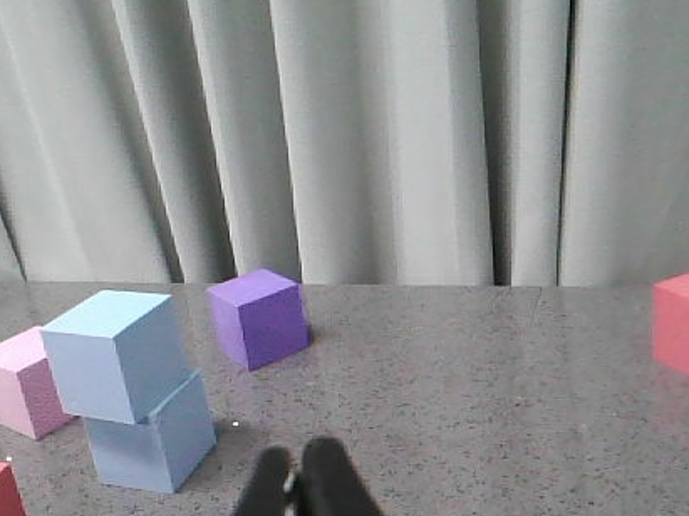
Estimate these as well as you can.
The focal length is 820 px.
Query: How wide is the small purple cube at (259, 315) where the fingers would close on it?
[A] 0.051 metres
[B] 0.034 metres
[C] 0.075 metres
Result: [C]
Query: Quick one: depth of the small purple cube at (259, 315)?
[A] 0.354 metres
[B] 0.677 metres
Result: [B]
